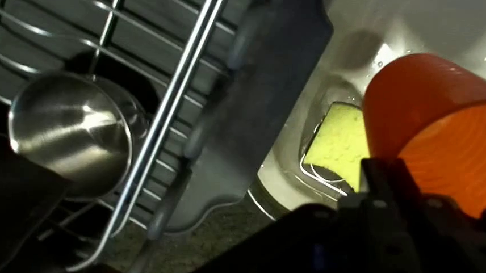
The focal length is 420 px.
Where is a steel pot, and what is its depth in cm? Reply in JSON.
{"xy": [72, 134], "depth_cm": 29.1}
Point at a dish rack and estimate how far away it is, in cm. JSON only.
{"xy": [183, 67], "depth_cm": 24.0}
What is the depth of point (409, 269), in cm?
9.0
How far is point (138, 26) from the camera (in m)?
0.316
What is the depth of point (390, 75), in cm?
19.3
